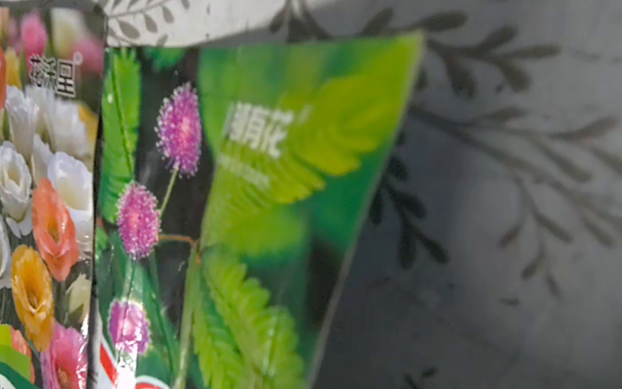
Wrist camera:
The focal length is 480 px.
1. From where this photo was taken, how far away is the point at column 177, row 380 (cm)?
approx. 10.8 cm
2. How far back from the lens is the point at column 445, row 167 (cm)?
approx. 8.1 cm
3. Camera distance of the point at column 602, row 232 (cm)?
approx. 7.0 cm
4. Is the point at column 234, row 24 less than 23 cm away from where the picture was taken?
yep
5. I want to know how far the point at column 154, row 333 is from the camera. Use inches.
approx. 4.5 in
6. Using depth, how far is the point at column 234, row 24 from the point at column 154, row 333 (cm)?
approx. 7.1 cm
